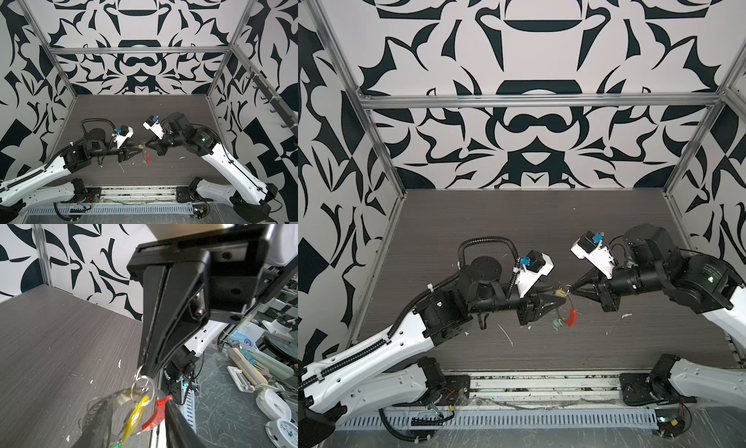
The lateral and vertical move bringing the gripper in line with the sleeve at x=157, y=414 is 0.7 inches right and 0.7 inches down.
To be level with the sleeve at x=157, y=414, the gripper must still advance 0.3 inches.
